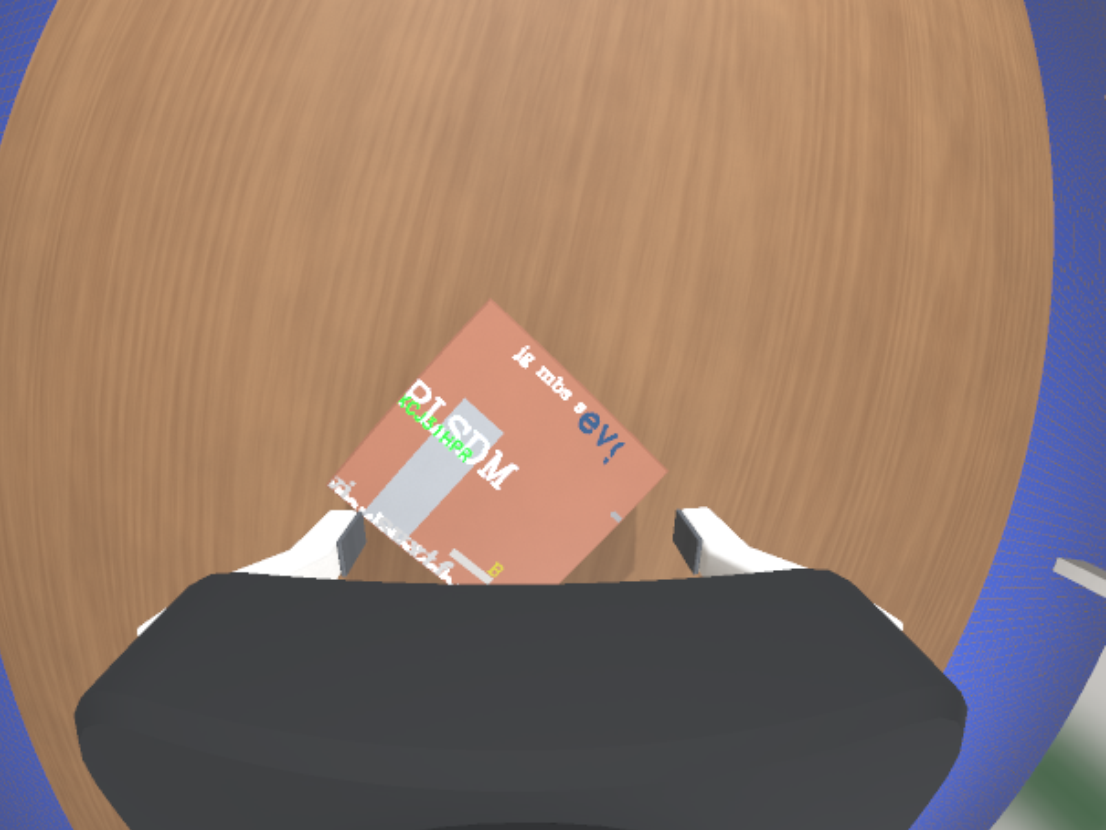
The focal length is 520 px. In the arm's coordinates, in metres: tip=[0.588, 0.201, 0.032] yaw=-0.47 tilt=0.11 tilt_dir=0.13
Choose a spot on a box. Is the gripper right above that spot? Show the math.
Box: at (498, 463)
Going straight down, the gripper lands at: (511, 499)
Offset right in the image ≈ -0.004 m
Offset up in the image ≈ 0.012 m
Image right, in the arm's axes = (cos(yaw), sin(yaw)) = (cos(-0.47), sin(-0.47)) = (0.892, -0.453)
Image up, in the arm's axes = (-sin(yaw), cos(yaw)) = (0.453, 0.892)
Move = offset right × image right + offset up × image up = -0.004 × (0.892, -0.453) + 0.012 × (0.453, 0.892) = (0.002, 0.013) m
Goal = tip + move = (0.588, 0.201) + (0.002, 0.013) = (0.590, 0.214) m
Length of the move = √(0.002² + 0.013²) = 0.013 m
Lined up (within 0.02 m)? 0.013 < 0.02, so yes
